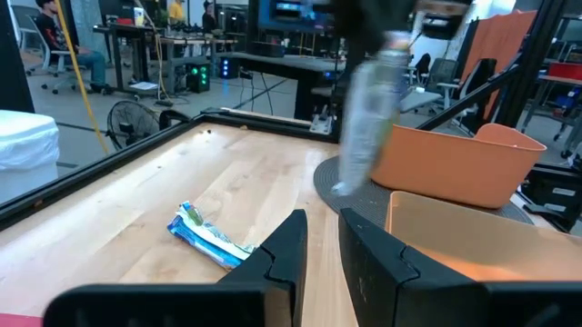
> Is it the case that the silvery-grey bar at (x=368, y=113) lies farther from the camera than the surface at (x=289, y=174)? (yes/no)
no
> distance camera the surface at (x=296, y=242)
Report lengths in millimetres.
78 millimetres
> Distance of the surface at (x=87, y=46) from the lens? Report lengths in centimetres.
356.9 centimetres
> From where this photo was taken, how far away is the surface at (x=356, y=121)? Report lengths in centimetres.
20.5 centimetres
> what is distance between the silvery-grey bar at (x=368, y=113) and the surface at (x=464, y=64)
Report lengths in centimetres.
474.7 centimetres
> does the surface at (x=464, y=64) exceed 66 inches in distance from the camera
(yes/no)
yes
